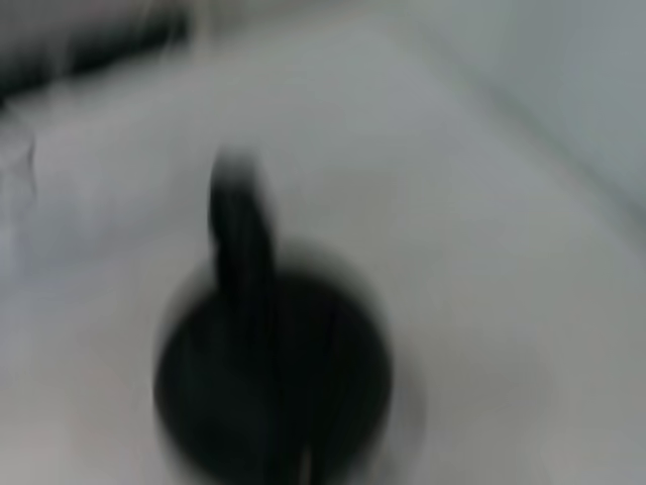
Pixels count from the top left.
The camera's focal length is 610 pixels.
### What depth does the camera see the spot at (524, 333) at?
~38.0 cm

### Straight-line distance, the spot at (498, 305) to the spot at (386, 84)?
~29.3 cm

### What depth would a depth sensor at the camera report for the spot at (169, 187)?
~52.2 cm

### Which has the larger depth value, the spot at (131, 440) or the spot at (188, 227)?
the spot at (188, 227)

### Given the spot at (175, 280) and the spot at (386, 84), return the one closer to the camera.
the spot at (175, 280)

### What's the distance to the spot at (498, 305) from the camera position?
~39.8 cm

### What is the true 3D distance from the spot at (524, 333) to the spot at (188, 227)?
~26.3 cm

